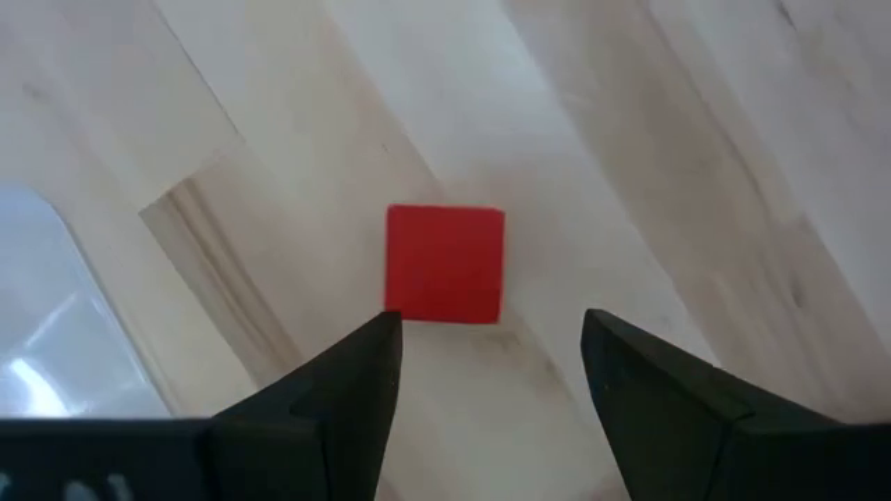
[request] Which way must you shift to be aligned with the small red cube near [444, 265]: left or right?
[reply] Left.
